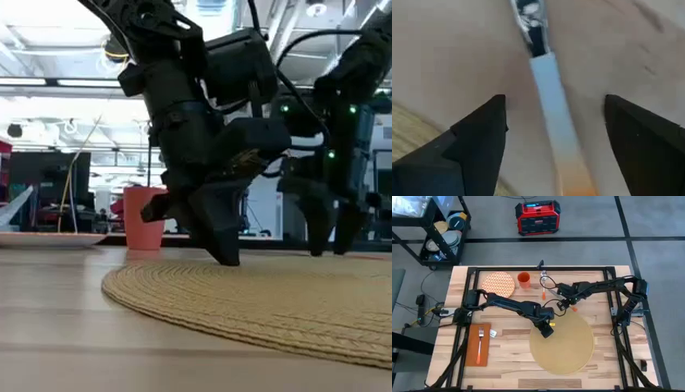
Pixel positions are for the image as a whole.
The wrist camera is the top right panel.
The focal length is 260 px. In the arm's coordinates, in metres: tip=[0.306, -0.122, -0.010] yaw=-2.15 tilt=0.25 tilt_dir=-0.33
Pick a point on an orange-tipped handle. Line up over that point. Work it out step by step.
Orange-tipped handle: at (548, 102)
Going straight down, the gripper lands at: (559, 108)
Error right in the image ≈ -0.005 m
Error up in the image ≈ 0.002 m
Image right, in the arm's axes = (cos(yaw), sin(yaw)) = (cos(-2.15), sin(-2.15)) = (-0.547, -0.837)
Image up, in the arm's axes = (-sin(yaw), cos(yaw)) = (0.837, -0.547)
Move = error right * image right + error up * image up = -0.005 * (-0.547, -0.837) + 0.002 * (0.837, -0.547) = (0.004, 0.003) m
New position = tip + move = (0.306, -0.122) + (0.004, 0.003) = (0.310, -0.119) m
Length of the move = sqrt(0.004^2 + 0.003^2) = 0.005 m
Lined up before moving (within 0.02 m)? 0.005 < 0.02, so yes
